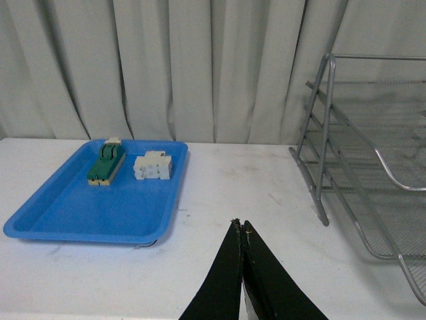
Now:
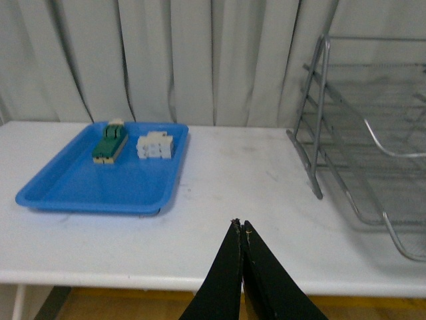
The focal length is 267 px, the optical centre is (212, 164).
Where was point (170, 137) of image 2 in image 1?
[169, 157]
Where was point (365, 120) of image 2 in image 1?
[375, 149]
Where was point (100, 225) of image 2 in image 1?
[93, 256]
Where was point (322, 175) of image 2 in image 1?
[327, 197]
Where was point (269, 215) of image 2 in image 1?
[273, 245]
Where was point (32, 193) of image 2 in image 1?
[22, 222]
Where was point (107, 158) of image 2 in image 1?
[103, 180]
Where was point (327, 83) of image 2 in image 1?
[332, 104]
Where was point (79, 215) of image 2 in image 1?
[71, 245]
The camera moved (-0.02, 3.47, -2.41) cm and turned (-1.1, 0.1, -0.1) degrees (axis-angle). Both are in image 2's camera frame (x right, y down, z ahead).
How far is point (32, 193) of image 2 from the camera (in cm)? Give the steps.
Same point in image 1: (22, 222)
Lens distortion: small
Without the rotation = (22, 222) rotated by (1.1, -0.1, 0.1) degrees = (22, 216)
Disparity in y = 216 - 193 = 23 px
Pixels from centre = 216 - 164 = 52 px
Depth = (focal length * move down - pixels from centre * move ahead) / disparity = (267 * 3.47 - 52 * (-2.41)) / 23 = (926.49 - (-125.32)) / 23 = 1051.81 / 23 = 45.7 cm
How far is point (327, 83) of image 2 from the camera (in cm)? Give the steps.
Same point in image 1: (332, 104)
Lens distortion: small
Without the rotation = (332, 104) rotated by (1.1, -0.1, 0.1) degrees = (332, 99)
Disparity in y = 99 - 83 = 16 px
Pixels from centre = 99 - 164 = -65 px
Depth = (focal length * move down - pixels from centre * move ahead) / disparity = (267 * 3.47 - (-65) * (-2.41)) / 16 = (926.49 - 156.65) / 16 = 769.84 / 16 = 48.1 cm
